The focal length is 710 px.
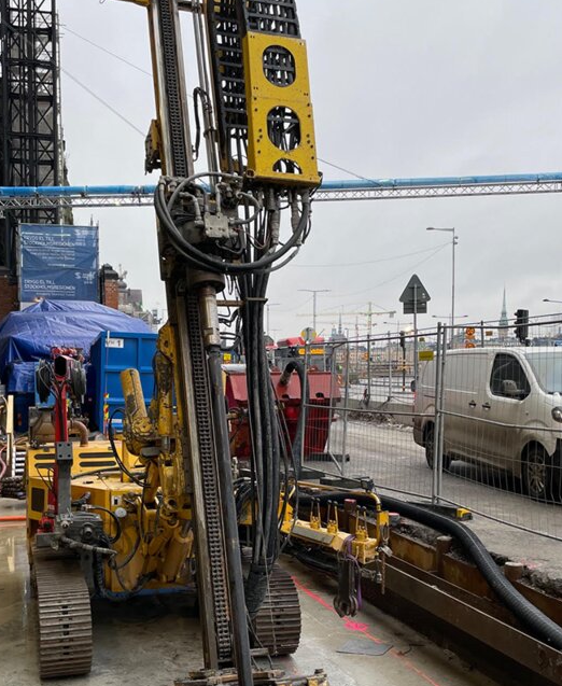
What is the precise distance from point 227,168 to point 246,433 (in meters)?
3.55

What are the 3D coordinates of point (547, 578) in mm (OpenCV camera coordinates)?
(1688, 1502, 4602)

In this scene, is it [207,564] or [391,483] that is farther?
[391,483]

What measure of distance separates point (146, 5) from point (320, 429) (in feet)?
21.0

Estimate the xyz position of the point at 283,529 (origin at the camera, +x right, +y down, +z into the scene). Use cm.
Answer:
(2, 126, 476)

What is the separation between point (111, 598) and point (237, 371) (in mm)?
3958

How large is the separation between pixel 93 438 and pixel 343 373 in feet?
10.8

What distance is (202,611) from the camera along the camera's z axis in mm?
3484

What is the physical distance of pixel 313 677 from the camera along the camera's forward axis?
327cm

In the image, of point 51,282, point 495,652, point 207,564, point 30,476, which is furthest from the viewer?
point 51,282

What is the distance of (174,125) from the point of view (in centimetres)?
407

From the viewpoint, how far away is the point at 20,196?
26549mm

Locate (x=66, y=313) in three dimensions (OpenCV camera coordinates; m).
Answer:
(-6.25, -0.85, 20.35)

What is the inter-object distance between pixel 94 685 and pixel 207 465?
1.82 meters

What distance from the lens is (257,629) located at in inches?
180

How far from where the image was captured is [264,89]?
368 cm

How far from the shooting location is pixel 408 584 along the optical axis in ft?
16.7

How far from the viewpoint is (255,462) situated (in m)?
3.55

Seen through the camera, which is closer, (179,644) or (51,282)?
(179,644)

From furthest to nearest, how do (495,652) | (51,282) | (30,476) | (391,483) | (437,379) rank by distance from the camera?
(51,282) → (391,483) → (437,379) → (30,476) → (495,652)

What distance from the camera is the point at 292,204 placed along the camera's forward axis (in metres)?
3.72

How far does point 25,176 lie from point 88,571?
107ft

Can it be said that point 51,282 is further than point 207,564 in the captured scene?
Yes
